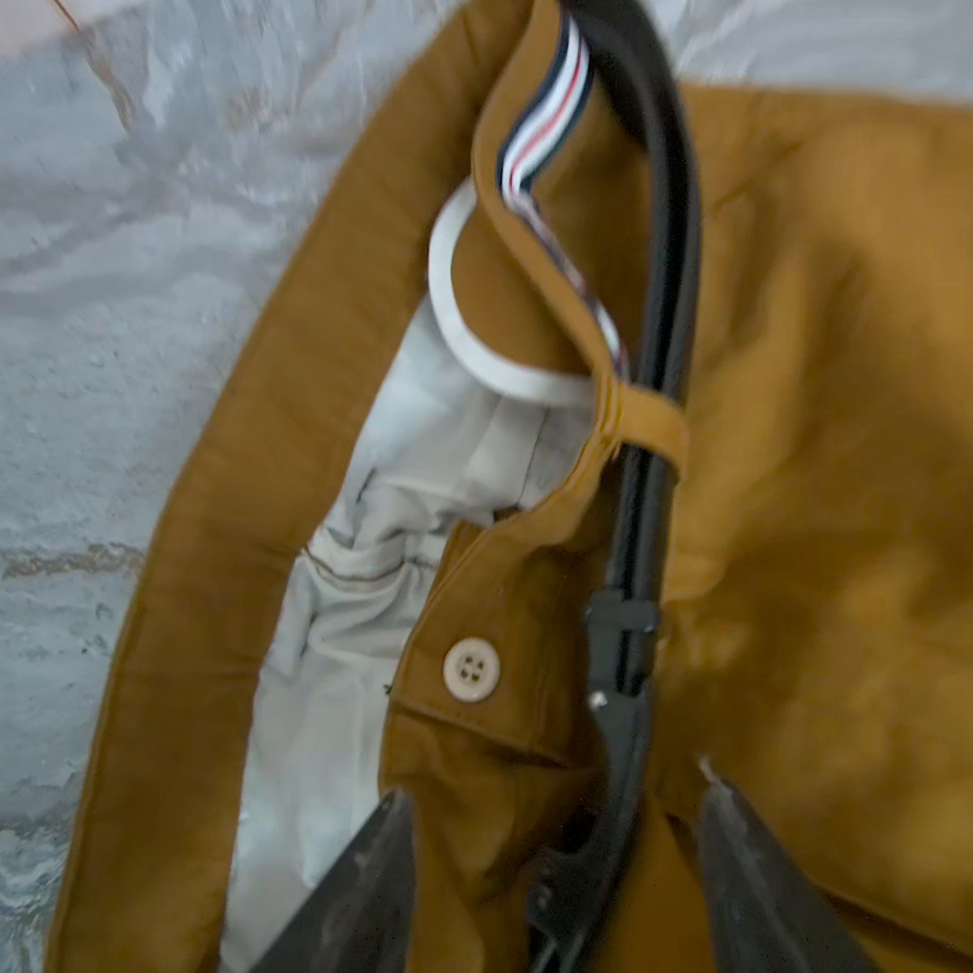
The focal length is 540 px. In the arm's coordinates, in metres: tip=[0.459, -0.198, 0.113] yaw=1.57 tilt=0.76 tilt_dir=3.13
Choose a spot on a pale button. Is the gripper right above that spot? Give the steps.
Pale button: pixel (469, 660)
Where the gripper would land: (556, 743)
Gap right in the image ≈ -0.023 m
Gap up in the image ≈ 0.023 m
Image right, in the arm's axes = (cos(yaw), sin(yaw)) = (cos(1.57), sin(1.57)) = (0.001, 1.000)
Image up, in the arm's axes = (-sin(yaw), cos(yaw)) = (-1.000, 0.001)
Move = gap right · image right + gap up · image up = -0.023 · (0.001, 1.000) + 0.023 · (-1.000, 0.001) = (-0.023, -0.023) m
Target = tip + move = (0.459, -0.198) + (-0.023, -0.023) = (0.436, -0.221) m
Distance to move = √((-0.023)² + (-0.023)²) = 0.033 m
Lined up (within 0.02 m)? 0.033 ≥ 0.02, so no
